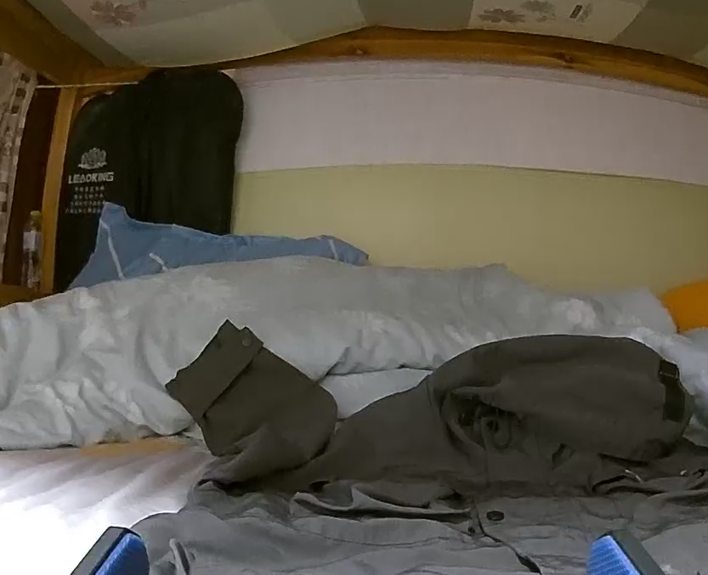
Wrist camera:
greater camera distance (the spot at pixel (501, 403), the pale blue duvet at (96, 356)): the pale blue duvet at (96, 356)
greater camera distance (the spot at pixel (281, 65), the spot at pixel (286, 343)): the spot at pixel (281, 65)
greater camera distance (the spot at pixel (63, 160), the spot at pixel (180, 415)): the spot at pixel (63, 160)
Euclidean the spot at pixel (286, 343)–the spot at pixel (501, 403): 318 mm
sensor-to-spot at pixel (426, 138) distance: 1249 mm
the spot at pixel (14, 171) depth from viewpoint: 1152 mm
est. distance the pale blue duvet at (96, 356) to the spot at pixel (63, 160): 867 mm
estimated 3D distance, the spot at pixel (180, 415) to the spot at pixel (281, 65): 987 mm
